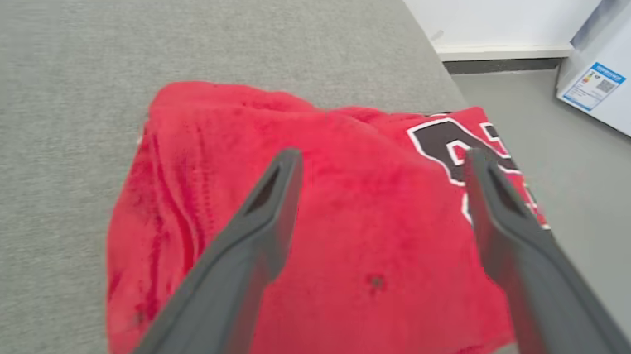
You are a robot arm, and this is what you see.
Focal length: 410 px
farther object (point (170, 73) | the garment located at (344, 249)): Point (170, 73)
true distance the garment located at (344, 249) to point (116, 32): 8 inches
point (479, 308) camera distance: 7 inches
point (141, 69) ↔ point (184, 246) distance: 6 inches
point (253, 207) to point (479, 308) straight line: 5 inches
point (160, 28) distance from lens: 11 inches
